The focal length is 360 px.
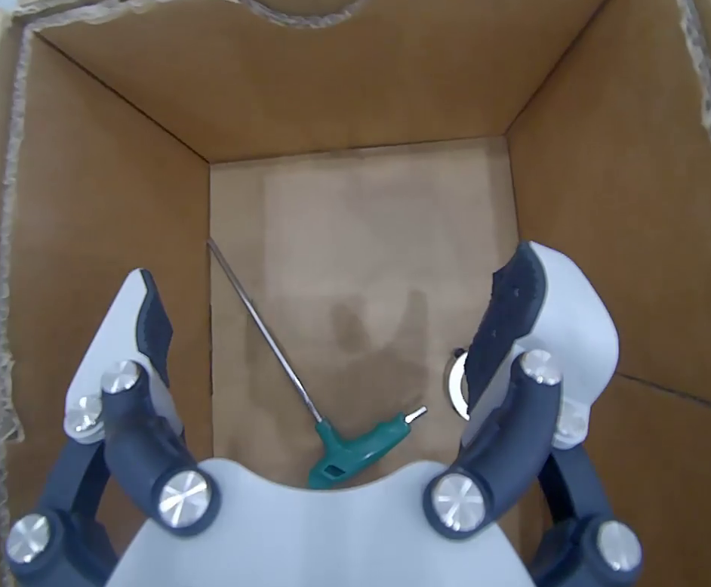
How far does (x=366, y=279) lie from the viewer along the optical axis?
252 millimetres

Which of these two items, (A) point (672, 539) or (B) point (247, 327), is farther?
(B) point (247, 327)

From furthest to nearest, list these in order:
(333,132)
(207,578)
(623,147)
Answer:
1. (333,132)
2. (623,147)
3. (207,578)

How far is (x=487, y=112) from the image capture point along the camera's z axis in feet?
0.695

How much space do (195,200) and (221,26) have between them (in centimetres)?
13.7

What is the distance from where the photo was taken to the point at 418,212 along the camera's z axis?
0.814 feet

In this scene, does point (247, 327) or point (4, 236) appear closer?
point (4, 236)

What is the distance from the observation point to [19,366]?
12.6cm

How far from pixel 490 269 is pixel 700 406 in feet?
0.468

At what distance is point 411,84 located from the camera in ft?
0.587

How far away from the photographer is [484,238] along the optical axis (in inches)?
9.67

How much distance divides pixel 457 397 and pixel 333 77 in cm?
20.4

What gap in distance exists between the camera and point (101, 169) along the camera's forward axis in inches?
6.36

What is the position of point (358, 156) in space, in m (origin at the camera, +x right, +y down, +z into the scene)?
(0.002, -0.098, 0.251)

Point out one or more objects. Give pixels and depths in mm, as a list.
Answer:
- box floor [363, 231]: 252 mm
- green T-handle hex key [348, 449]: 240 mm

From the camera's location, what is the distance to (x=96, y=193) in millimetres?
160

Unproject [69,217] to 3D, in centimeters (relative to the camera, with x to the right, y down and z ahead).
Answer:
(-12.5, -3.2, 14.5)

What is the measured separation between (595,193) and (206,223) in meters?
0.240
